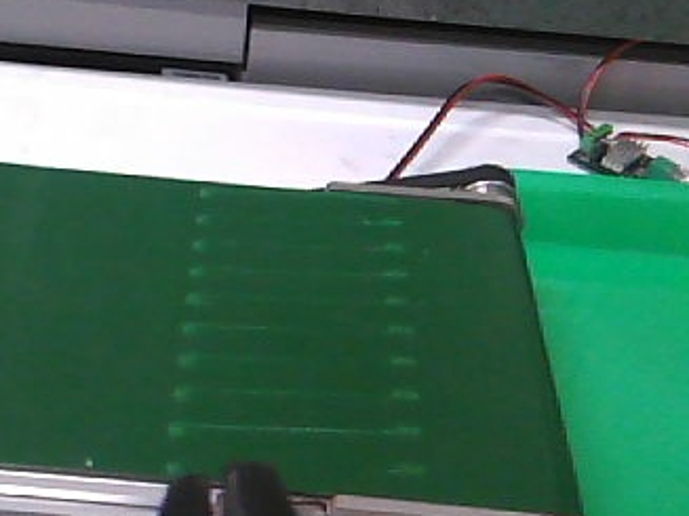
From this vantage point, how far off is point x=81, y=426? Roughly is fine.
30 cm.
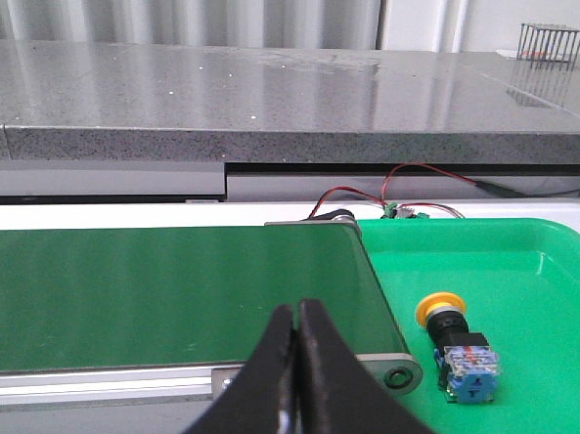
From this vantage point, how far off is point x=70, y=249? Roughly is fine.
34 cm.
